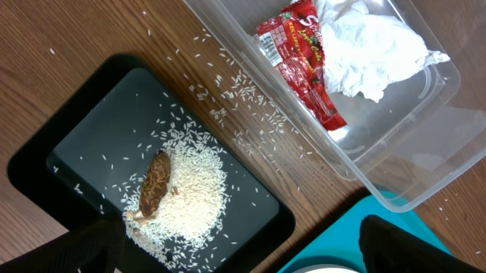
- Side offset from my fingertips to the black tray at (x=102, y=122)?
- 0.163 metres left
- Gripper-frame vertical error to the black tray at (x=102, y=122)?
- 0.037 metres down
